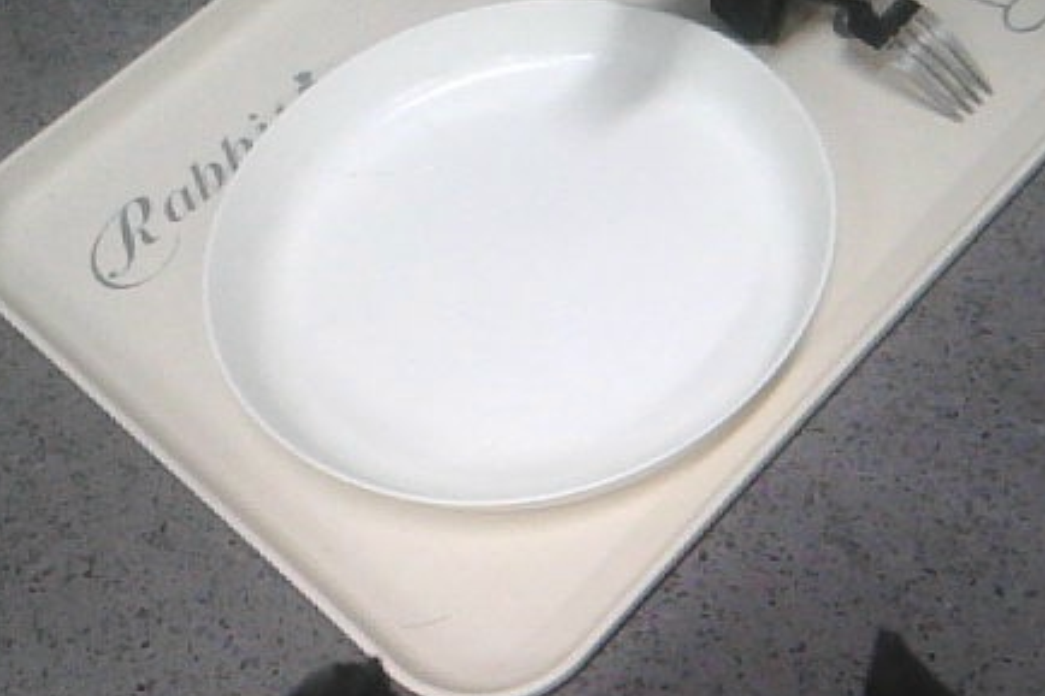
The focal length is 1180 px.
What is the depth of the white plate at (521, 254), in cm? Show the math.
Physical span ≈ 18.4 cm
Edges: (208, 252), (829, 252)
Apparent span = 829 - 208 = 621 px
Depth = focal length * physical span / apparent span = 1180 * 18.4 / 621 = 35.0 cm
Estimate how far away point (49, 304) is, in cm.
37.6
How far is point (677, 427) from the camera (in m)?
0.321
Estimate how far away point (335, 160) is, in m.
0.381
